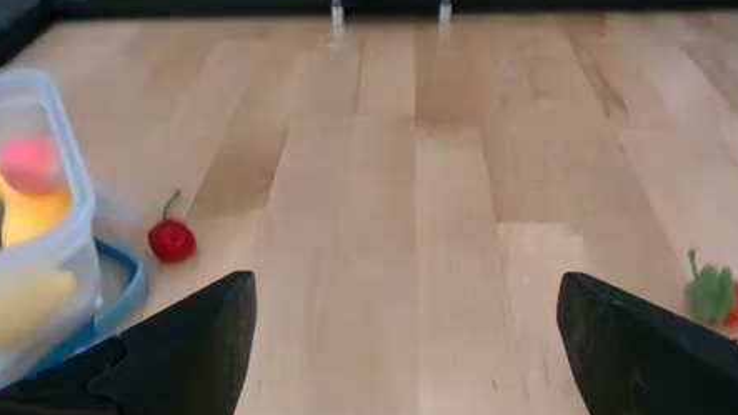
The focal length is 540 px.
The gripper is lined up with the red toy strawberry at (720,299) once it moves 16 centimetres to the right and 7 centimetres down.
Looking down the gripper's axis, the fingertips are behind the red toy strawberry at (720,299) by 12 centimetres.
